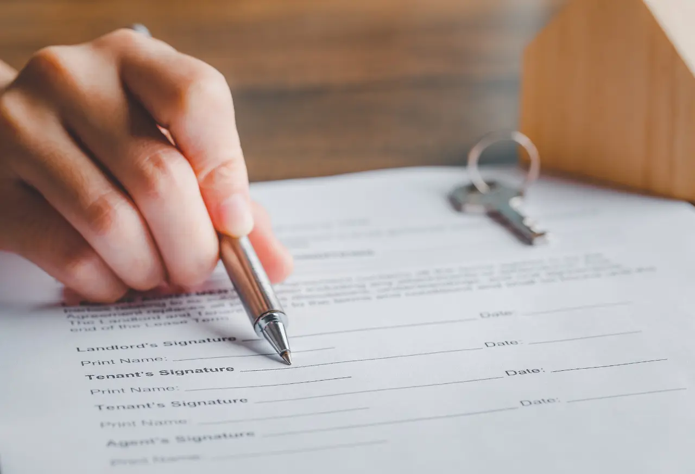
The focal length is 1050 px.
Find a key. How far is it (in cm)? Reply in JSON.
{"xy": [499, 209], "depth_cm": 40.1}
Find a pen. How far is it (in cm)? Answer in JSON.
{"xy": [252, 285], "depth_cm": 32.8}
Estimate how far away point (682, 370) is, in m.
0.299
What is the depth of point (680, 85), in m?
0.384
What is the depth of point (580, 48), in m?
0.427
